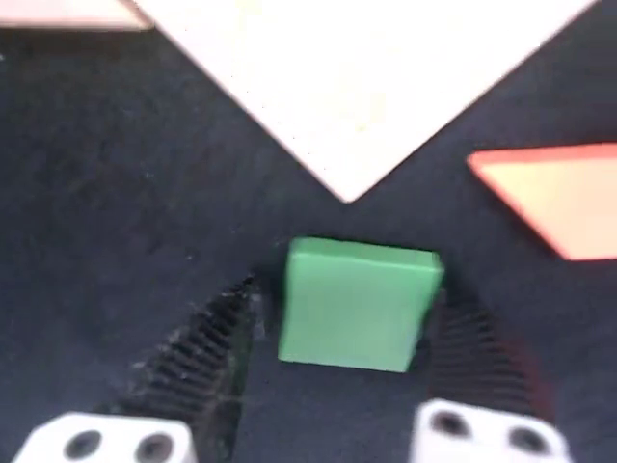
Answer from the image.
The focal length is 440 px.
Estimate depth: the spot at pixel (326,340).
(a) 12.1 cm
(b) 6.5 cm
a
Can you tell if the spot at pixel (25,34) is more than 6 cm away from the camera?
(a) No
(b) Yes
b
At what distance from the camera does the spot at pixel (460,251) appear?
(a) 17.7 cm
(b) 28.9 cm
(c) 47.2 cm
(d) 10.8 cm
d
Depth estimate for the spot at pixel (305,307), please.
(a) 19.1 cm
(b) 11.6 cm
b
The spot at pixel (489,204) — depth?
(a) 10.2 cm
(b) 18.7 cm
a
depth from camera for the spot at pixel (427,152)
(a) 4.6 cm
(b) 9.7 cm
b
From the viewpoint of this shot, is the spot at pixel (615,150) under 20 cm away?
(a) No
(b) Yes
b
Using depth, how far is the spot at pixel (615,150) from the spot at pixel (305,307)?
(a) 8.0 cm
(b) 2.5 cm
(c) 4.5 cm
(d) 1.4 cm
a
